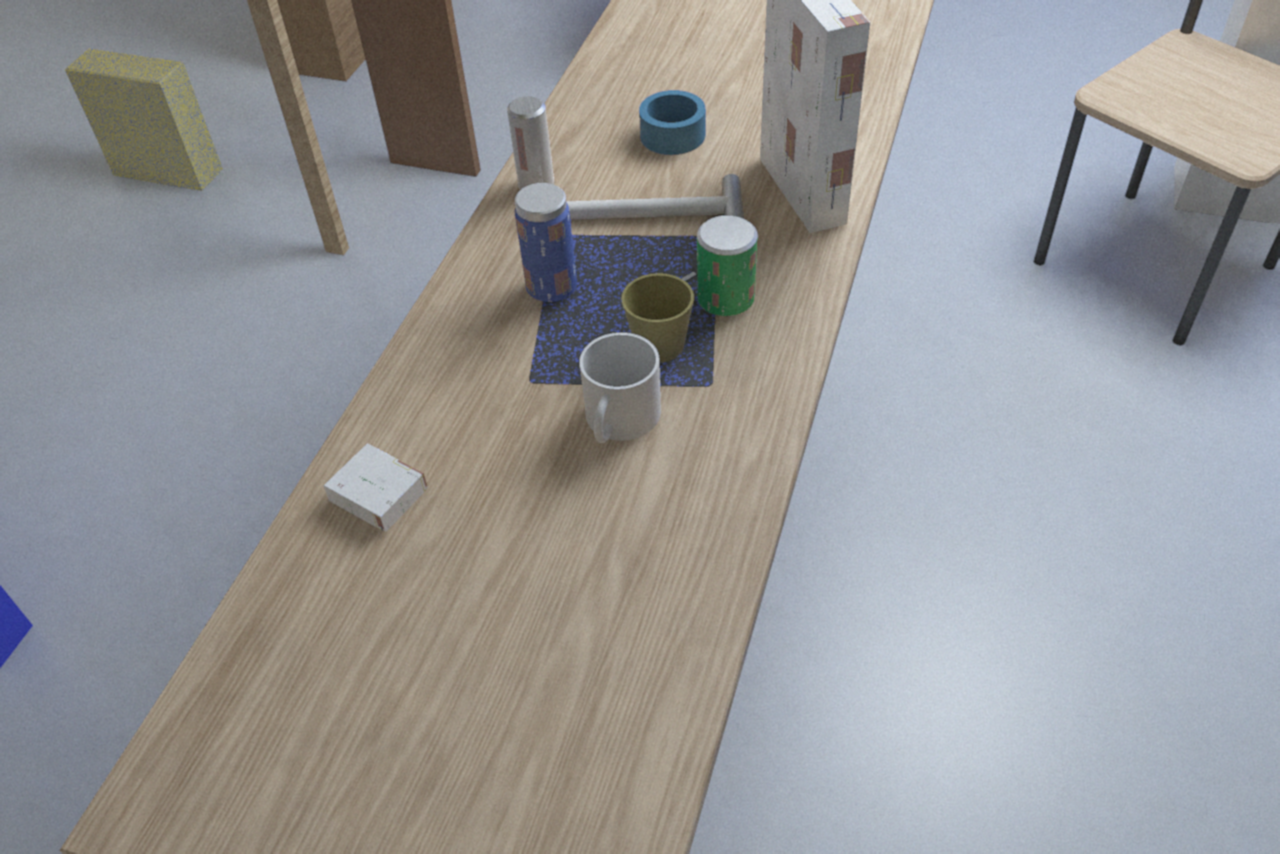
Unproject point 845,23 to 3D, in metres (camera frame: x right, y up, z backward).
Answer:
(0.244, 0.479, -1.366)

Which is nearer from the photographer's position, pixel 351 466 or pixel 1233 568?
pixel 351 466

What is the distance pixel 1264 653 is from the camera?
6.802 ft

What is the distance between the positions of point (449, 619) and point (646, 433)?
1.055ft

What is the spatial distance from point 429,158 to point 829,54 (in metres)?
1.946

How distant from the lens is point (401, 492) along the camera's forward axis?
1.268 metres

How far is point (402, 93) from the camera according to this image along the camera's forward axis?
2996 millimetres

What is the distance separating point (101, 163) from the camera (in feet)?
10.671

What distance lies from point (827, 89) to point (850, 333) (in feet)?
4.242

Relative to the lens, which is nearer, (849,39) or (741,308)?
(849,39)

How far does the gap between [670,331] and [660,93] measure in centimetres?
53.5

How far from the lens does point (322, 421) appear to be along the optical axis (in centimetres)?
255.1

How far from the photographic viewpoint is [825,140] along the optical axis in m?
1.473

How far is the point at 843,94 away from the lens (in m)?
1.429

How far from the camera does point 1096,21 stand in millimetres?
3538

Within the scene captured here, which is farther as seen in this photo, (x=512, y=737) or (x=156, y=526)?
(x=156, y=526)

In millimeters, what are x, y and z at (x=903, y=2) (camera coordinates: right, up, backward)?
(455, 732, -1986)
